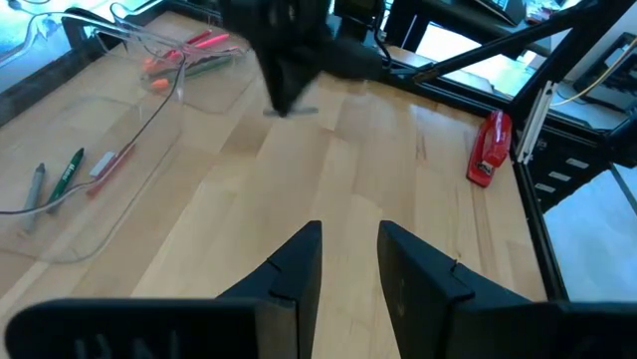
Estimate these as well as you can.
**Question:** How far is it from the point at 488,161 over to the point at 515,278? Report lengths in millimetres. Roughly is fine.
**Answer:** around 183 mm

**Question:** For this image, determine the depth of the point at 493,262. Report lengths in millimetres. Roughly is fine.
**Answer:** around 433 mm

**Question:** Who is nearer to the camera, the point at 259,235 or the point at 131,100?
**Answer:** the point at 259,235

